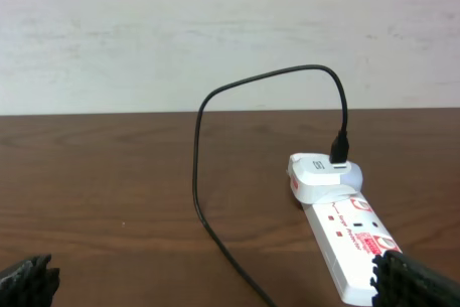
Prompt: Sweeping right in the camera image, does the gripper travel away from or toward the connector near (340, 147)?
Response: toward

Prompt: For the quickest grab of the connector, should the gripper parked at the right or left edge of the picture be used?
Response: right

